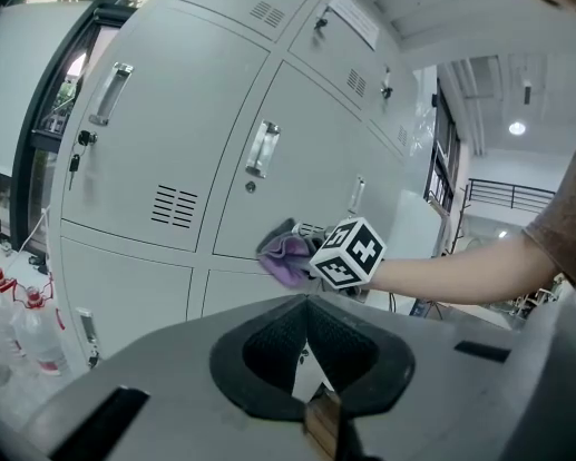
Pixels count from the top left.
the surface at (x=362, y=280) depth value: 8.2 inches
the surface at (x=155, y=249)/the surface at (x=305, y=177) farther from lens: the surface at (x=305, y=177)
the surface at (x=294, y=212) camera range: 14.3 inches
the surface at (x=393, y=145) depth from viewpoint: 18.7 inches
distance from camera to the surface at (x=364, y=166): 16.9 inches
